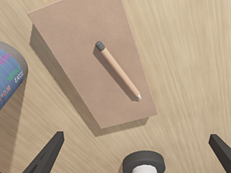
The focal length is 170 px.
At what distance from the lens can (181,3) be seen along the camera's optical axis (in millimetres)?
179

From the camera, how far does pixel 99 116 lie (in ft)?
0.830

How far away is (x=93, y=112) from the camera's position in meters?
0.248

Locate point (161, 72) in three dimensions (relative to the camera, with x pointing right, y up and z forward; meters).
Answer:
(0.064, 0.019, 0.232)

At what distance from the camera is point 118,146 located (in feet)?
1.104

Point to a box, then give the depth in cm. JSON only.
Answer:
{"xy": [86, 62], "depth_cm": 20.0}

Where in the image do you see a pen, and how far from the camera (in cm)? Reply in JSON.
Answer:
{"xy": [117, 68], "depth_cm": 19.5}

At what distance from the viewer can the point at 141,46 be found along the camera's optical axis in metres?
0.211

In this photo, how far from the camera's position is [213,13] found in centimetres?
18.5

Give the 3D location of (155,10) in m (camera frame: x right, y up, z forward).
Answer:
(0.045, 0.084, 0.185)

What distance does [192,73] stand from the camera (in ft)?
0.762

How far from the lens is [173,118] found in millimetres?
288

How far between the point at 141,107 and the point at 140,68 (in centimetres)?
6.3
